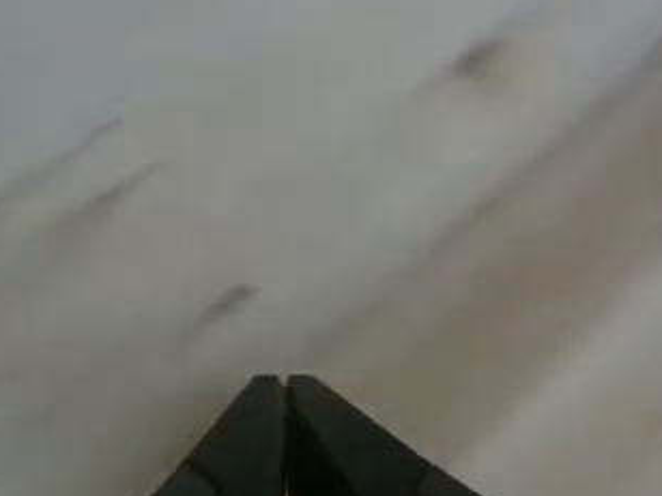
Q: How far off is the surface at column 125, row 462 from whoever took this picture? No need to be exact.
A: 11cm
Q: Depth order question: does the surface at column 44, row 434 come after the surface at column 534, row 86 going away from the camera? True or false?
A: false
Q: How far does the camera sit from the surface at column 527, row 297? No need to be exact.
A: 14cm
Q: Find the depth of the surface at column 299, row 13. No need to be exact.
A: 14cm
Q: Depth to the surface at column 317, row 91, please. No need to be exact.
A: 13cm
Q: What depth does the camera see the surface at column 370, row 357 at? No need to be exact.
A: 13cm
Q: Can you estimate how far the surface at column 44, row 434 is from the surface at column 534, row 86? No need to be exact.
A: 12cm
